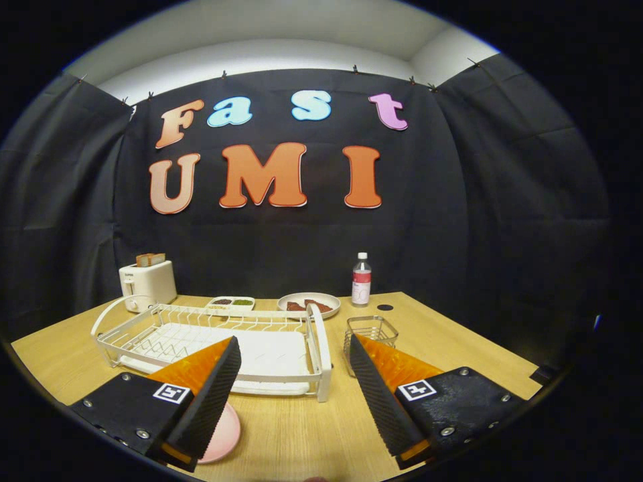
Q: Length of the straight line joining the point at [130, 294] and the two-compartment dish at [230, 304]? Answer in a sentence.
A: It comes to 335 millimetres.
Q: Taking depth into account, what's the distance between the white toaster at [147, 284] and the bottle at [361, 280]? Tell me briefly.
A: About 662 millimetres.
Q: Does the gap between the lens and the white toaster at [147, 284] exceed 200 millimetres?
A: yes
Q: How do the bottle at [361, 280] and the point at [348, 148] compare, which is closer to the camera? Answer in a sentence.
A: The bottle at [361, 280] is nearer the lens.
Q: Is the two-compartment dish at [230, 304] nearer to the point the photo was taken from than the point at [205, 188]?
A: yes
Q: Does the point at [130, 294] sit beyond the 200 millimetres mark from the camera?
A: yes
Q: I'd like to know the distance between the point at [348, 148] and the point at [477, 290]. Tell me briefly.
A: Roughly 964 millimetres in a straight line.
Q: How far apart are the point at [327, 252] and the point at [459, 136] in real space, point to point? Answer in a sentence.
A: That's roughly 994 millimetres.
